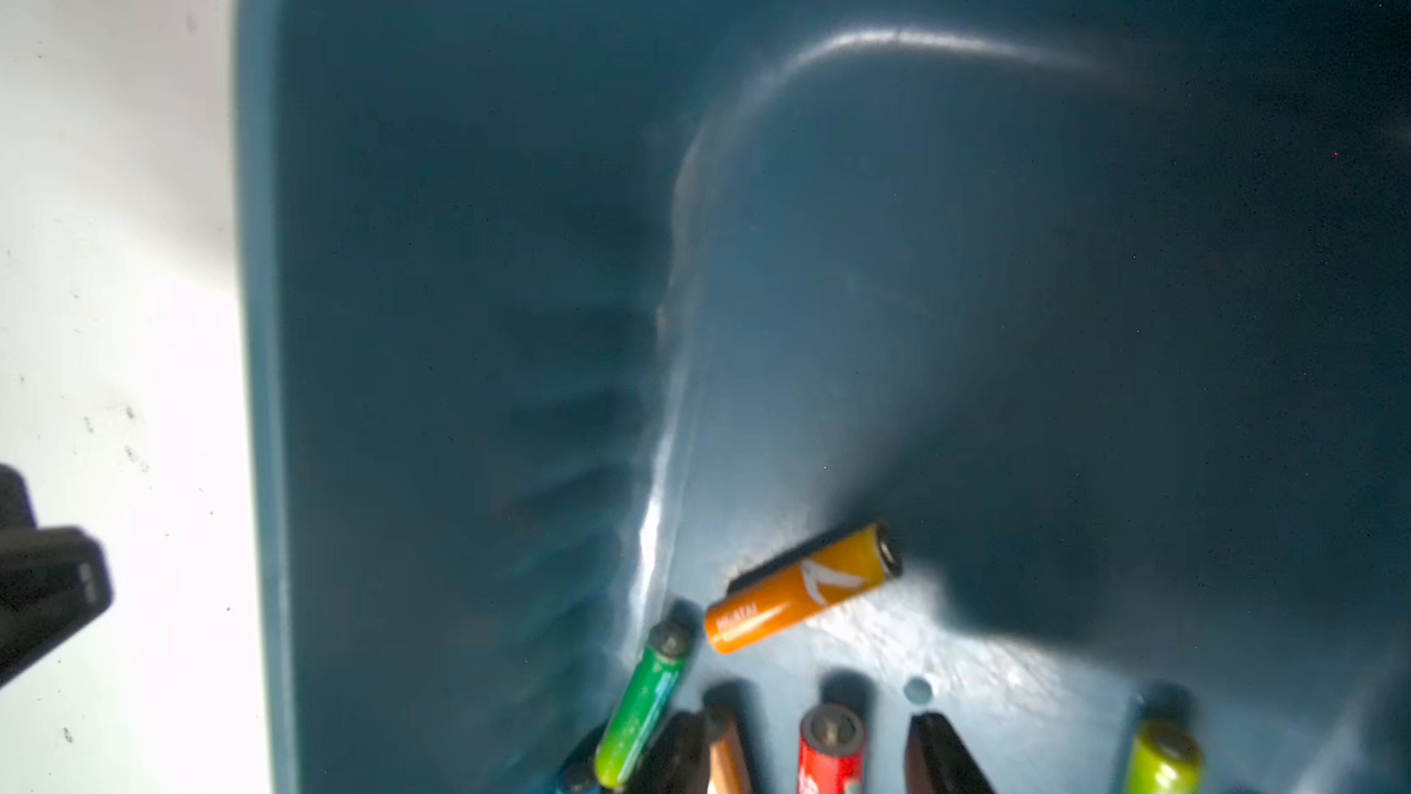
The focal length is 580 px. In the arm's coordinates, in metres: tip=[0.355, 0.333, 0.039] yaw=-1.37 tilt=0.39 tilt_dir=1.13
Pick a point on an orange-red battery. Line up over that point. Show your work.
Orange-red battery: pixel (834, 735)
Where the gripper would land: (836, 647)
Gap right in the image ≈ 0.001 m
Gap up in the image ≈ -0.015 m
Image right, in the arm's axes = (cos(yaw), sin(yaw)) = (cos(-1.37), sin(-1.37)) = (0.199, -0.980)
Image up, in the arm's axes = (-sin(yaw), cos(yaw)) = (0.980, 0.199)
Move = gap right · image right + gap up · image up = 0.001 · (0.199, -0.980) + (-0.015) · (0.980, 0.199) = (-0.015, -0.004) m
Target = tip + move = (0.355, 0.333) + (-0.015, -0.004) = (0.340, 0.329) m
Length of the move = √((-0.015)² + (-0.004)²) = 0.016 m
Lined up before the move (within 0.02 m)? 0.016 < 0.02, so yes
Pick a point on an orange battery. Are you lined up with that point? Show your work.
Orange battery: pixel (852, 563)
Where the gripper would land: (836, 647)
Gap right in the image ≈ 0.003 m
Gap up in the image ≈ 0.022 m
Image right, in the arm's axes = (cos(yaw), sin(yaw)) = (cos(-1.37), sin(-1.37)) = (0.199, -0.980)
Image up, in the arm's axes = (-sin(yaw), cos(yaw)) = (0.980, 0.199)
Move = gap right · image right + gap up · image up = 0.003 · (0.199, -0.980) + 0.022 · (0.980, 0.199) = (0.022, 0.001) m
Target = tip + move = (0.355, 0.333) + (0.022, 0.001) = (0.377, 0.334) m
Length of the move = √(0.022² + 0.001²) = 0.022 m
Lined up (within 0.02 m)? 0.022 ≥ 0.02, so no
